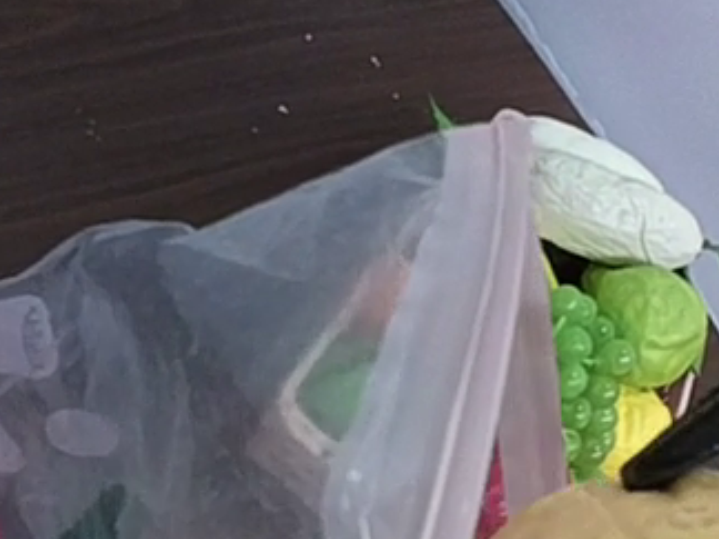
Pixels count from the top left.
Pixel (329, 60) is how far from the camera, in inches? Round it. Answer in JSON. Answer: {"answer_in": 22}
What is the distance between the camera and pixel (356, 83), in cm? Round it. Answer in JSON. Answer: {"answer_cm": 56}
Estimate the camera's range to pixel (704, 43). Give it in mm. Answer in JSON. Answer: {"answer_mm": 629}
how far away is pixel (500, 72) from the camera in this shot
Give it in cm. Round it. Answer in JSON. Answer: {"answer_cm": 67}
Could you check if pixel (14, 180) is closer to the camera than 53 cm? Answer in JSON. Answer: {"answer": true}
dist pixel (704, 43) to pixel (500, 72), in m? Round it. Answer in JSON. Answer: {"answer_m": 0.20}
